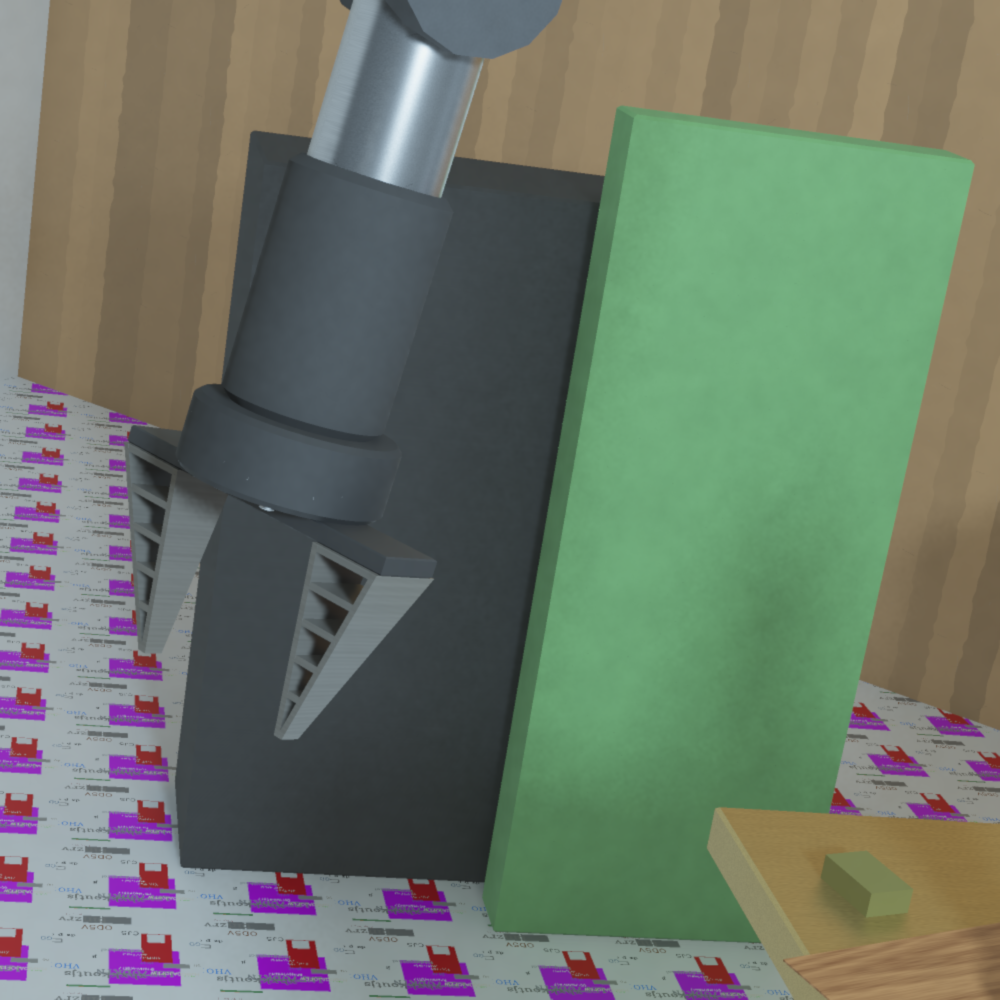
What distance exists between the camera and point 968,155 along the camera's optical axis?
335.2 centimetres

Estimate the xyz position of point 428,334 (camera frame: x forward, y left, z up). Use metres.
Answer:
(2.420, 0.086, 0.200)

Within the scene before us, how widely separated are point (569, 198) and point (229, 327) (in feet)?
1.614

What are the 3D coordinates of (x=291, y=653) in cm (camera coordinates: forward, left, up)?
(61.0, 6.3, -4.7)

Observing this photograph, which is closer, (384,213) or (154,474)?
(384,213)

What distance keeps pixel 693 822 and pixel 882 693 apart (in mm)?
1112

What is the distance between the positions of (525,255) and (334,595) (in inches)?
72.60

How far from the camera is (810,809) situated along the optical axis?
2.583 m

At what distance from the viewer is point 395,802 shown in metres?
2.614

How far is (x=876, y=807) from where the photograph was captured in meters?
3.107

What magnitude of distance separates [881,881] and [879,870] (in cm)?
1.2

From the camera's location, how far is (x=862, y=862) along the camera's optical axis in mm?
1062

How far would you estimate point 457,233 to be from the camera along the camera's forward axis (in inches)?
93.94

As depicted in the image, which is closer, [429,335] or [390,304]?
[390,304]

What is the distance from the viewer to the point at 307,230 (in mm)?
592

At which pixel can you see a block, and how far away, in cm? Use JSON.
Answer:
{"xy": [866, 883], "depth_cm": 103.9}

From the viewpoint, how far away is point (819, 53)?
3.464 meters

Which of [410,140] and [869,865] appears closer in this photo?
[410,140]
